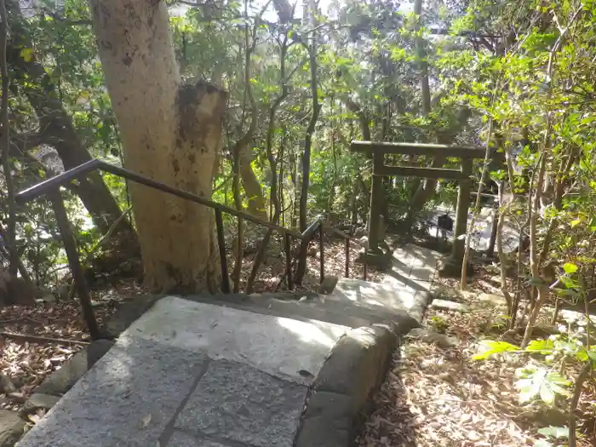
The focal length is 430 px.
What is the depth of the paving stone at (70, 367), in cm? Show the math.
Opposite edges: (46, 394), (103, 338)
True span ≈ 36.9 cm
Span in pixels = sqrt((103 - 46)^2 + (394 - 338)^2) = 80 px
Depth = focal length * true span / span in pixels = 430 * 36.9 / 80 = 198.3 cm
